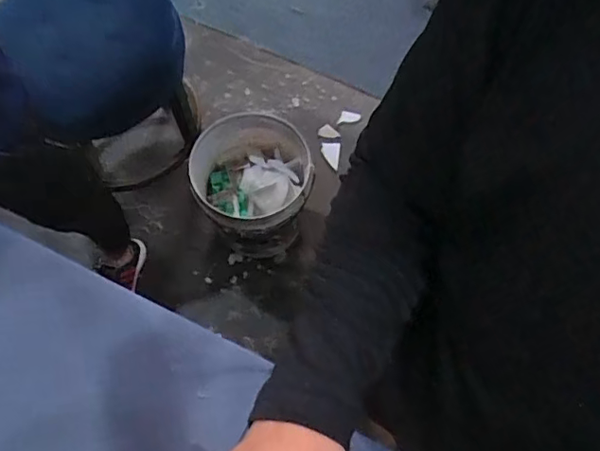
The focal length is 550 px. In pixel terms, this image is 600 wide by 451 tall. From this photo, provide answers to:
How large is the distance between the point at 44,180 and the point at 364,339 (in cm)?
76.4

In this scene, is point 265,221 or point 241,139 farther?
point 241,139

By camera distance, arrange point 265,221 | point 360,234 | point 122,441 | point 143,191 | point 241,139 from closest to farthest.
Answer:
point 360,234, point 122,441, point 265,221, point 241,139, point 143,191

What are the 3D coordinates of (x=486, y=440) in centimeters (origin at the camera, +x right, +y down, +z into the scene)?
(14.1, 16.2, 41.4)

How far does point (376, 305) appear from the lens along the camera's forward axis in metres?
0.38

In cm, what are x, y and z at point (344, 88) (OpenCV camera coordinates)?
(14.2, -43.1, 173.1)

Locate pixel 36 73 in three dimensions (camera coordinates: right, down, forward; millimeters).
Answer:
(-535, -308, 1114)

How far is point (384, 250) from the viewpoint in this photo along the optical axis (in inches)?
15.96

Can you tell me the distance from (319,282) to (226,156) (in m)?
1.10

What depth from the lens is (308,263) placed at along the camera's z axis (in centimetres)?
161.0

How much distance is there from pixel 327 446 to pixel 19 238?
0.68m

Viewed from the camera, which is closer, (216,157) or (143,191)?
(216,157)

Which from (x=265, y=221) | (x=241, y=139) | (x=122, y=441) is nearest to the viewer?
(x=122, y=441)

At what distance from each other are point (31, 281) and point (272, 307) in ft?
2.78

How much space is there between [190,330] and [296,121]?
107.3 centimetres

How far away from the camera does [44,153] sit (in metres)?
0.88

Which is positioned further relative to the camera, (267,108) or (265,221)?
(267,108)

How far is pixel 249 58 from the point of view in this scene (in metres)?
1.83

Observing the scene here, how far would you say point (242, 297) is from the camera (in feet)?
5.14

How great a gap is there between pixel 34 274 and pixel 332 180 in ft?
3.28

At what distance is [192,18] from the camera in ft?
5.53

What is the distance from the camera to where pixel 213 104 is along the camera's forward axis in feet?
5.90

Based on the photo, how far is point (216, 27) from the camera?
1768mm
